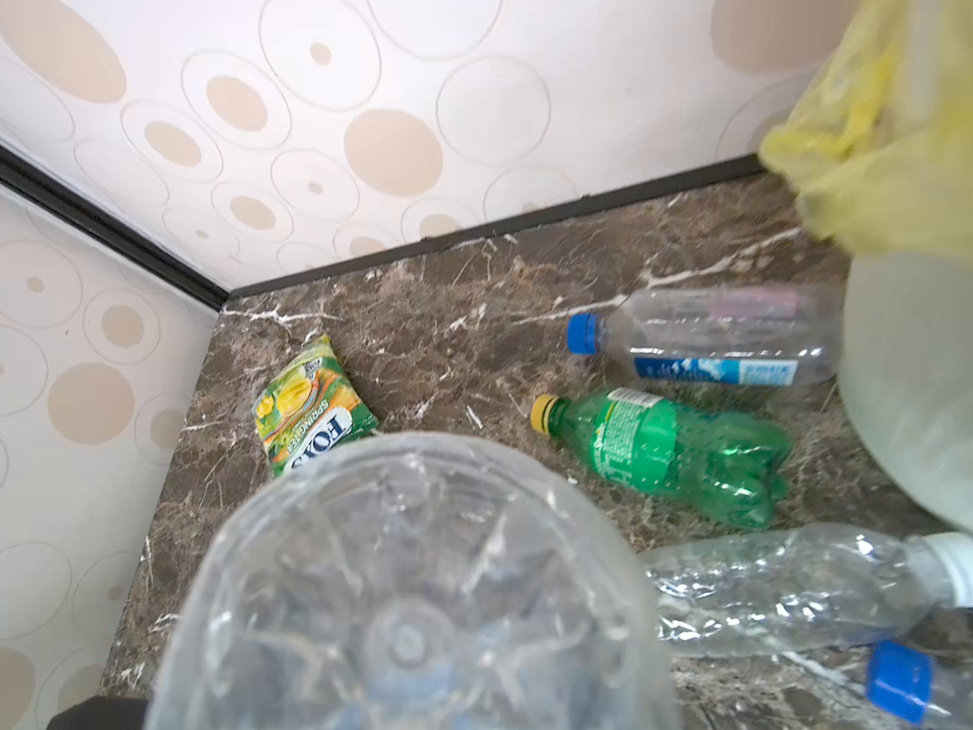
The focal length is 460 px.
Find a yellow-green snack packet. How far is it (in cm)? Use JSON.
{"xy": [311, 413], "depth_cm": 50.0}
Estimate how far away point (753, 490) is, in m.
0.247
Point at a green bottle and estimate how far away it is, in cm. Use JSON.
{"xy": [708, 461], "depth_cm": 26.3}
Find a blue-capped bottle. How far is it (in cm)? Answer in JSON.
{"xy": [763, 336], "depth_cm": 28.5}
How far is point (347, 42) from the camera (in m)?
0.381
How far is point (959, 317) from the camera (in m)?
0.144
